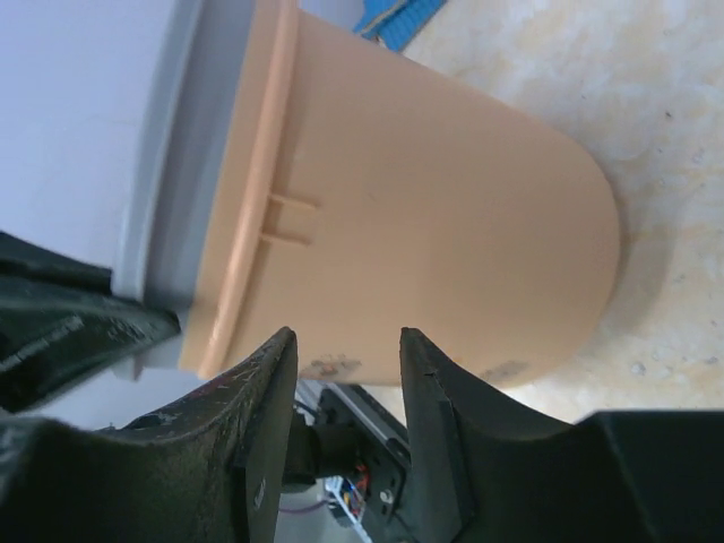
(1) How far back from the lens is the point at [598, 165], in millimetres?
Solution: 342 mm
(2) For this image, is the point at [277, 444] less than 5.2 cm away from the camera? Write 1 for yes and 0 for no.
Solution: 0
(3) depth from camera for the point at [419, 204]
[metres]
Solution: 0.212 m
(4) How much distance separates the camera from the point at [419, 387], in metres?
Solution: 0.111 m
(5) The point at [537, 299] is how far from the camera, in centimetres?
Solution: 26.1 cm
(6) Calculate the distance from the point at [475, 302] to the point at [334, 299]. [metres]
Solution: 0.082 m
